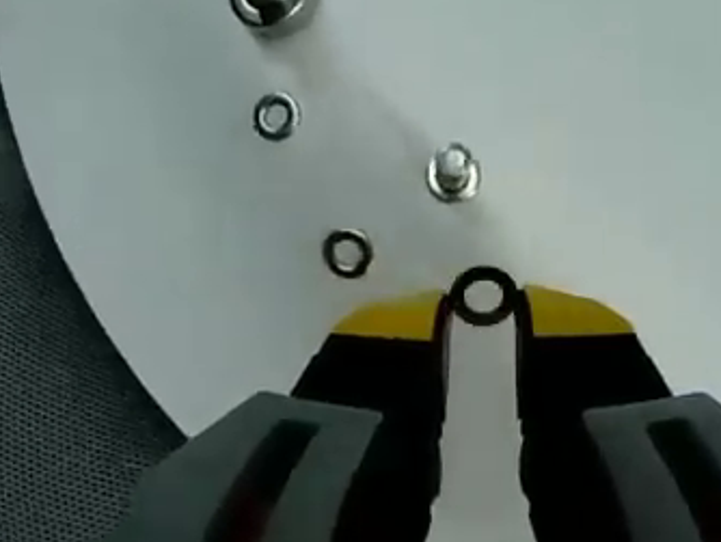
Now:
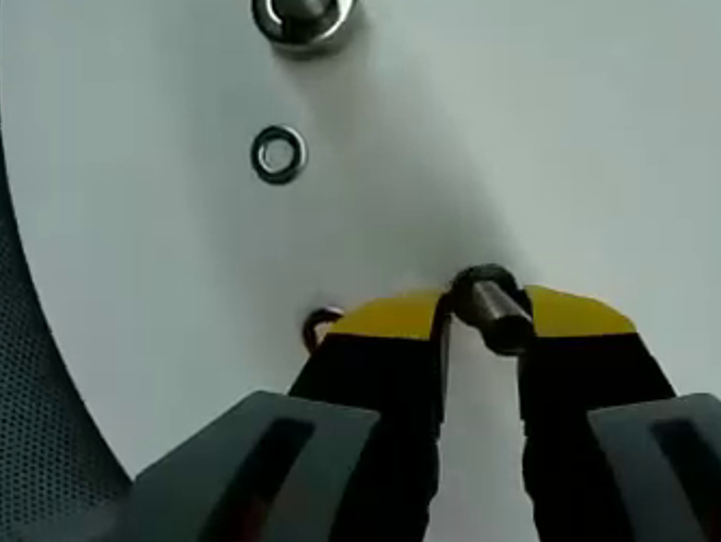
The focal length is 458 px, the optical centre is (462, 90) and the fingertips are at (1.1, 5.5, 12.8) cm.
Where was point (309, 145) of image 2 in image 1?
[299, 104]
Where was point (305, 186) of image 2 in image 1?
[300, 137]
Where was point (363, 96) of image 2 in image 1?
[332, 56]
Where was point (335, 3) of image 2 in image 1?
out of view
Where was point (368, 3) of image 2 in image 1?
out of view
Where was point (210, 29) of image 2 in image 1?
[199, 31]
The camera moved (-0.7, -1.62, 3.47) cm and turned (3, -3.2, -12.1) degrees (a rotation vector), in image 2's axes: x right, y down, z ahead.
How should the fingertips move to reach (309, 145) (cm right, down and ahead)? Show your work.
In image 1: (299, 104)
Lens distortion: too large to triangulate
Depth by eye ~ 14.3 cm
Right of the camera ~ -5.0 cm
Down from the camera ~ 1.8 cm
From the fingertips = (right, down, depth) - fingertips = (-5.0, 1.8, 14.3) - (1.1, 5.5, 12.8) = (-6.1, -3.7, 1.5) cm
Between the fingers? no
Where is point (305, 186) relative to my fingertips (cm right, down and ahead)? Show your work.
In image 1: (300, 137)
Lens distortion: too large to triangulate
Depth by eye ~ 13.9 cm
Right of the camera ~ -5.1 cm
Down from the camera ~ 3.1 cm
From the fingertips = (right, down, depth) - fingertips = (-5.1, 3.1, 13.9) - (1.1, 5.5, 12.8) = (-6.2, -2.4, 1.1) cm
Between the fingers? no
